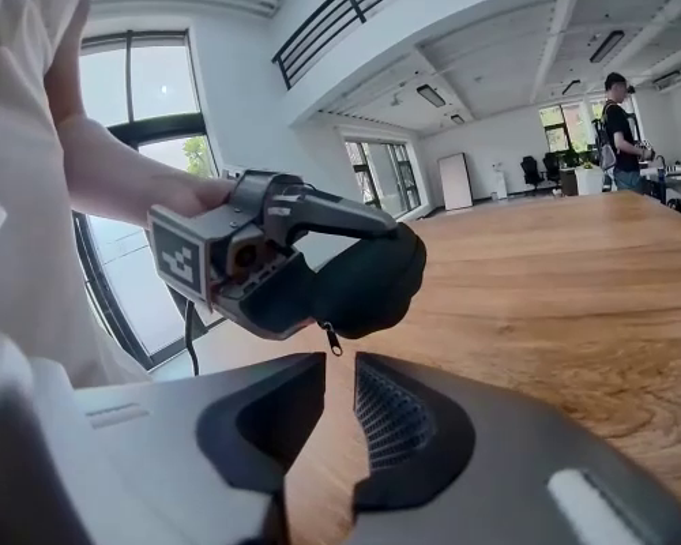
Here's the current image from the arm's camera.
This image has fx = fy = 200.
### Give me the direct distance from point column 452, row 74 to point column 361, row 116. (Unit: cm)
175.4 cm

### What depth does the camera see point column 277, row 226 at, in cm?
14.5 cm

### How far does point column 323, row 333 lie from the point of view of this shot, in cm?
34.2 cm

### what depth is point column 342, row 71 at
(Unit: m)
1.651 m

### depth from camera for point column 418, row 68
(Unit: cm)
182.1 cm

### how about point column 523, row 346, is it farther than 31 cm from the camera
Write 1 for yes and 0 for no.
0

